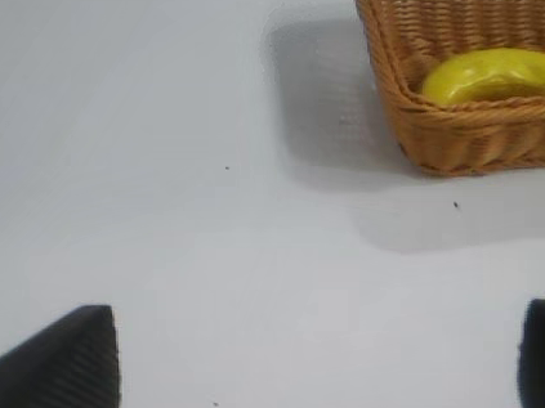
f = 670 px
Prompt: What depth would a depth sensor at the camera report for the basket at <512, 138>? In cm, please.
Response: approx. 38.0 centimeters

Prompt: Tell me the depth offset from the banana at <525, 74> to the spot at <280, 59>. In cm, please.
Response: approx. 9.1 centimeters

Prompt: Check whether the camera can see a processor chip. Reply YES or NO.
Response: NO

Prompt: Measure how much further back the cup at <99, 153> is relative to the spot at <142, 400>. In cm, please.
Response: not found

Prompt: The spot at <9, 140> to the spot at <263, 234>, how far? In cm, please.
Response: approx. 18.6 centimeters

